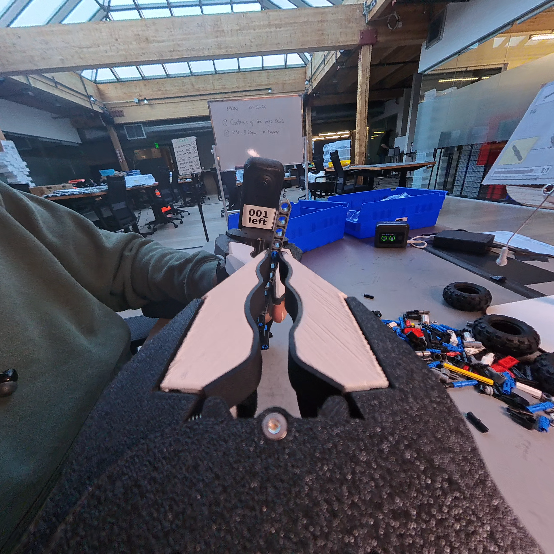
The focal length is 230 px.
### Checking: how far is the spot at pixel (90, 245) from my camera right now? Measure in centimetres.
About 35.2 cm.

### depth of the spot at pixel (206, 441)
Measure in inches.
1.9 in.

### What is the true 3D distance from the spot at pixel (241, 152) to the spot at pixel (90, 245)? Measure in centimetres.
Close to 234.6 cm.

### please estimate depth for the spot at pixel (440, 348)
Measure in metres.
I'd estimate 0.272 m.

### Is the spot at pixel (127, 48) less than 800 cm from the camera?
Yep

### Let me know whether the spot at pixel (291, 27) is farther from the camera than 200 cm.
Yep

